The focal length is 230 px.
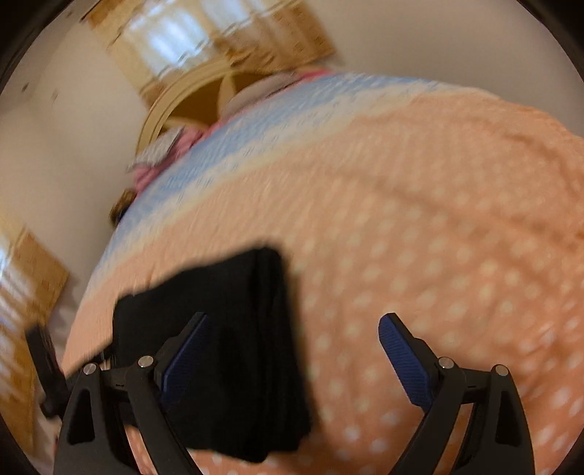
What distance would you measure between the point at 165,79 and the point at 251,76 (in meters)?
0.701

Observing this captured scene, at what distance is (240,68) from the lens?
3.937 feet

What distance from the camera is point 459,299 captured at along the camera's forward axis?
9.5 centimetres

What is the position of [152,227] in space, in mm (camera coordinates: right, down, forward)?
(-376, -64, 511)

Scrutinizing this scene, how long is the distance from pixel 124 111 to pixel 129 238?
4.999ft

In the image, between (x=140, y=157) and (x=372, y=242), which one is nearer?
(x=372, y=242)

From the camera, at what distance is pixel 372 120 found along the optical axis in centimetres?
28.7

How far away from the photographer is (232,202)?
0.298m

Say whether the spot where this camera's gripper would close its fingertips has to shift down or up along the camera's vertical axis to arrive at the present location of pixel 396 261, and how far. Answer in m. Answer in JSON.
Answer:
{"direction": "up", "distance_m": 0.030}

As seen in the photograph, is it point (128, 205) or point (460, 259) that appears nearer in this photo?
point (460, 259)

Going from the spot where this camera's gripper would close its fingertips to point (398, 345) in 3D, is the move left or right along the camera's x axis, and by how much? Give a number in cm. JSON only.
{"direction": "right", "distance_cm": 4.3}

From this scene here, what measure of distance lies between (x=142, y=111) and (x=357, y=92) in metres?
1.767

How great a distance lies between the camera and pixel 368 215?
16.4 cm

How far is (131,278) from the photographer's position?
386 millimetres

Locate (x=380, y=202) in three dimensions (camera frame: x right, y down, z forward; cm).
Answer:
(6.9, -3.8, 16.6)

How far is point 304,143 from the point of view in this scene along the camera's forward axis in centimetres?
34.4

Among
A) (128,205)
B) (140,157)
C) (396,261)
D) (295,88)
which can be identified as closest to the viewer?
(396,261)

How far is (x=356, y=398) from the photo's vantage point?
0.099 meters

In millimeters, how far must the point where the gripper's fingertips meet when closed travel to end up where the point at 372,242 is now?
70

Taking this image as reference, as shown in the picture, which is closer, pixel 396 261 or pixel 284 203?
pixel 396 261

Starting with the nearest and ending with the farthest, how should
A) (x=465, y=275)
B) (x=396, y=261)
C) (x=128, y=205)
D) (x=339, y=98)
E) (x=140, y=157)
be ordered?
(x=465, y=275)
(x=396, y=261)
(x=339, y=98)
(x=140, y=157)
(x=128, y=205)

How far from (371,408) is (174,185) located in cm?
80.8

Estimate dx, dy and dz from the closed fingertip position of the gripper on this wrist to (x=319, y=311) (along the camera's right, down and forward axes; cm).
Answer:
(1.5, 0.1, 0.8)

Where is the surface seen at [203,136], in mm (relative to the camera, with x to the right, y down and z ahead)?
(-603, -766, 1272)

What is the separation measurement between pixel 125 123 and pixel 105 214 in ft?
2.806

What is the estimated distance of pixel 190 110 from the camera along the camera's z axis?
4.430ft

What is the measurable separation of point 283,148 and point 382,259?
1.024 feet
